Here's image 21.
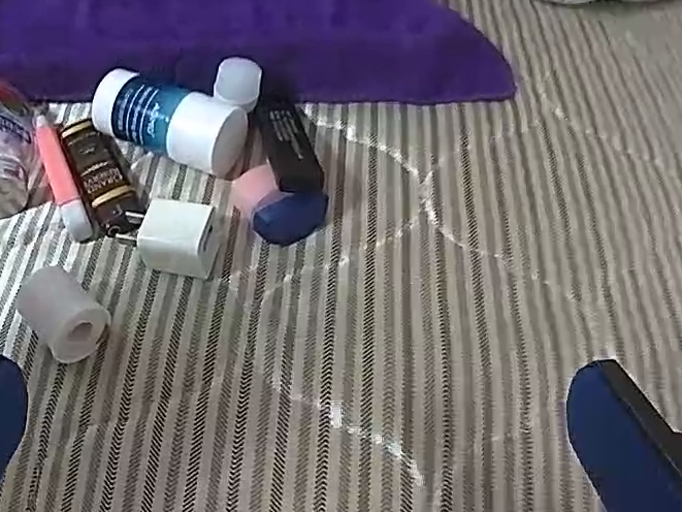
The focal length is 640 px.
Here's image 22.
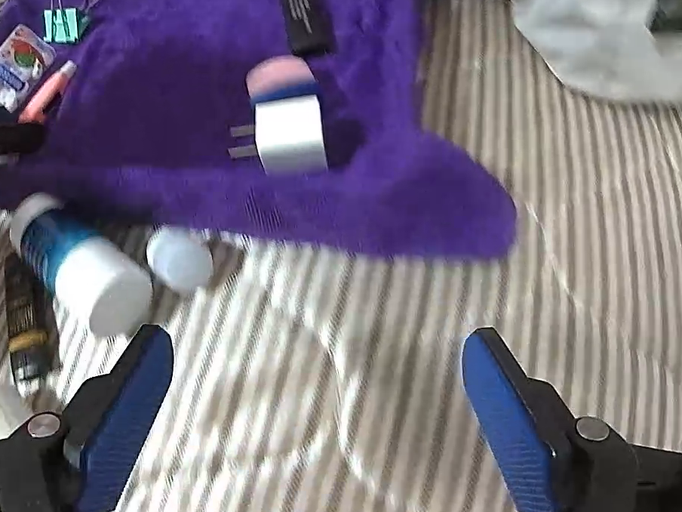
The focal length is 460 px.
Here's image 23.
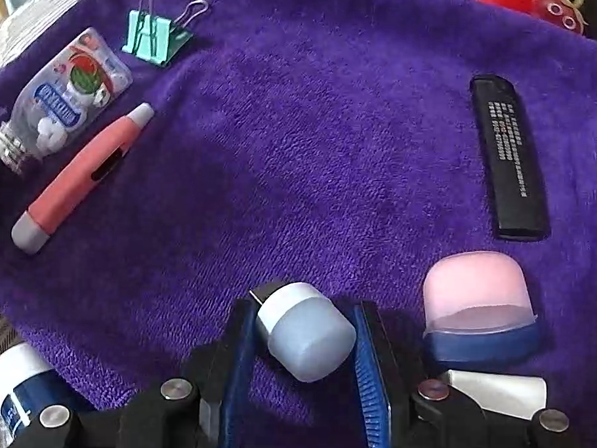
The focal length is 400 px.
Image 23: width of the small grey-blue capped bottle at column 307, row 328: 1.1 inches
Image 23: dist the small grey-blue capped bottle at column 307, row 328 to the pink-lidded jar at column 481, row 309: 2.0 inches
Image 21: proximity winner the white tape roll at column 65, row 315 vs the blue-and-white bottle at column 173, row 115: The white tape roll
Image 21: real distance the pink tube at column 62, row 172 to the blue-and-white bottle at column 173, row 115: 2.5 inches
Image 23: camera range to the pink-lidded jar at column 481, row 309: 4.2 inches
